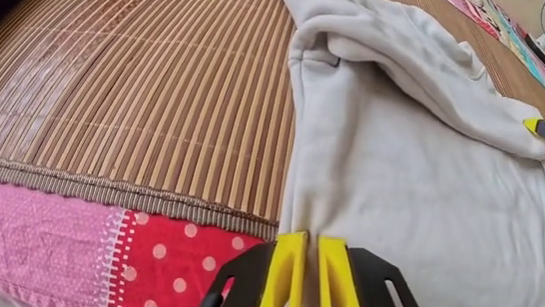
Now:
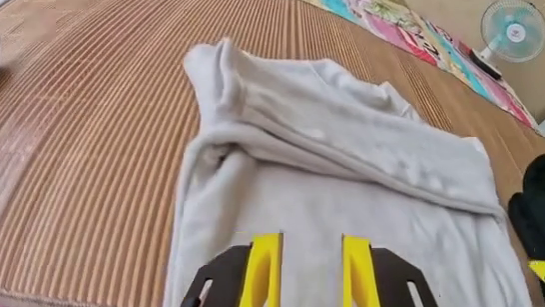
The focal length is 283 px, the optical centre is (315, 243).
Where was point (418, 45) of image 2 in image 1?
[482, 18]
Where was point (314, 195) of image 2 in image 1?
[420, 127]
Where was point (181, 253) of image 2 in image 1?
[303, 157]
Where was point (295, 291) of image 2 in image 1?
[409, 214]
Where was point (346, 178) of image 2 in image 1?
[445, 120]
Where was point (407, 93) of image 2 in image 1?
[480, 58]
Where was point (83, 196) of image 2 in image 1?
[177, 82]
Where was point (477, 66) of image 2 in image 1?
[533, 51]
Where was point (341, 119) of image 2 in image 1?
[436, 65]
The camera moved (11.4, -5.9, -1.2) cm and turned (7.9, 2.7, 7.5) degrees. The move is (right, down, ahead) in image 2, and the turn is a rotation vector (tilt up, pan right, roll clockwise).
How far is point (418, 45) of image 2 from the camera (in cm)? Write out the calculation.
Same point in image 1: (482, 18)
Lens distortion: too large to triangulate
Depth by eye ≈ 126.5 cm
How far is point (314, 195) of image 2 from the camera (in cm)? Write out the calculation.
Same point in image 1: (420, 127)
Lens distortion: too large to triangulate
Depth by eye ≈ 40.6 cm
